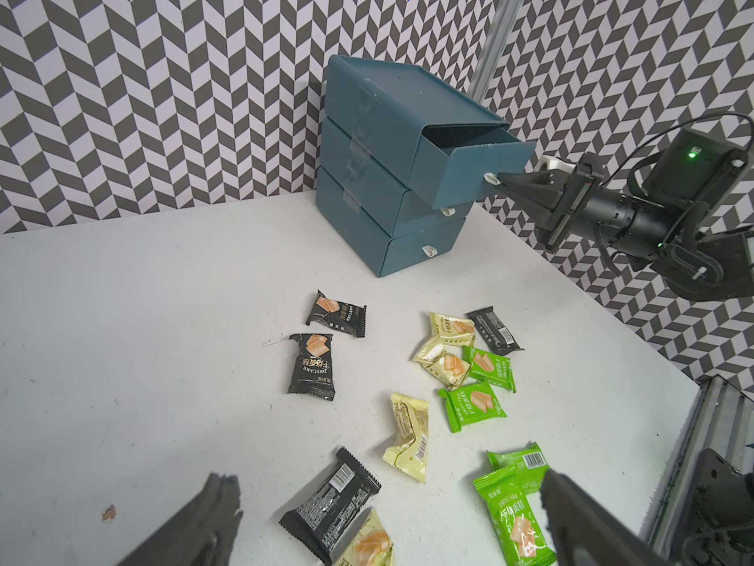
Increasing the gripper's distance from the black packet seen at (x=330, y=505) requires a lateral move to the right.
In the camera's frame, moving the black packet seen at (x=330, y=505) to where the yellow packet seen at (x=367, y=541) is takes 34 millimeters to the right, 28 millimeters down and 4 millimeters back.
